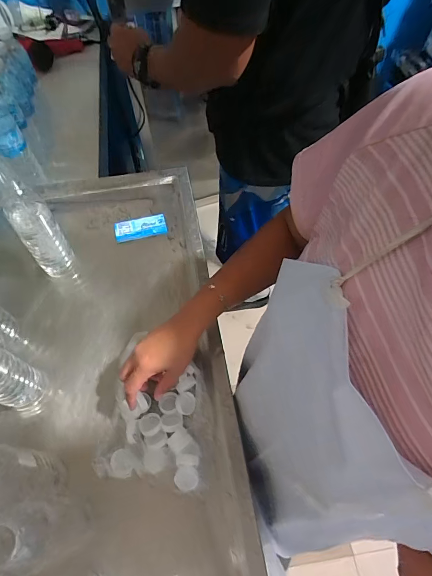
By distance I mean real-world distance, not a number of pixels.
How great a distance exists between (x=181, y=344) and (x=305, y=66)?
1.616 feet

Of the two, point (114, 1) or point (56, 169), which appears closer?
point (56, 169)

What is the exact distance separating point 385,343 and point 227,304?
0.858 ft

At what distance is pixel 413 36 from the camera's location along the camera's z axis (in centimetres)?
130.3

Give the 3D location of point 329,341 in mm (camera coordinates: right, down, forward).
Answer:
(92, 43, 273)

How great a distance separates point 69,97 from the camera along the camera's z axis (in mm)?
871

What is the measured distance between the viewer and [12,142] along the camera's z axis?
667 millimetres

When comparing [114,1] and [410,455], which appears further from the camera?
[114,1]

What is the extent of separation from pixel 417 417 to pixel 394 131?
20.4 cm

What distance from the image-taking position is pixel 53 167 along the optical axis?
82.4 cm

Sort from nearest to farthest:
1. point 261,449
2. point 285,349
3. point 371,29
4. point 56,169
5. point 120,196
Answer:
point 285,349 → point 261,449 → point 371,29 → point 120,196 → point 56,169

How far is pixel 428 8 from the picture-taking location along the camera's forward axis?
1.27m

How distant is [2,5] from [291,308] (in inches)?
55.68

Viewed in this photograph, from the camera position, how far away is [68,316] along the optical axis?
59.7cm

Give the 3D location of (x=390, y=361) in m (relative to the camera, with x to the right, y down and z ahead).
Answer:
(0.119, 0.050, 0.230)

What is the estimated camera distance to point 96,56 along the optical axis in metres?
1.04

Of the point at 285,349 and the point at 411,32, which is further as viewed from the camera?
the point at 411,32

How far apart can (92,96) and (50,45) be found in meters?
0.28

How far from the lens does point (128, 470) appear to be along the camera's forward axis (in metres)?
0.46

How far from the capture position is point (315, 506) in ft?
0.96

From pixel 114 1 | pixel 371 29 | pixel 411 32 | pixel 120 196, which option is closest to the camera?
pixel 371 29

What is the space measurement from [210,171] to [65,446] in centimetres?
173.4

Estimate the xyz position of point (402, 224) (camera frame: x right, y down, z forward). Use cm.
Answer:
(12.9, -4.4, 23.5)
